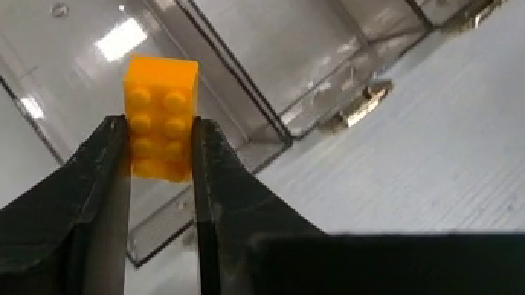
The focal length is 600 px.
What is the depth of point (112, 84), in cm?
29.7
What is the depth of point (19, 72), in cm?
29.2
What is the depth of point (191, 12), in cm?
24.7
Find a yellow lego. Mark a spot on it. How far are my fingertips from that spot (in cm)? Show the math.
Where the fingertips would meet: at (159, 130), depth ≈ 14.9 cm
Yellow lego: at (159, 86), depth ≈ 13.0 cm
Ahead = object depth − fingertip depth = 13.0 − 14.9 = -1.9 cm
Right of the fingertips ≈ 0.1 cm
Down from the fingertips ≈ -1.2 cm
Distance = √(ahead² + right² + down²) = √((-1.9)² + 0.1² + (-1.2)²) = 2.2 cm
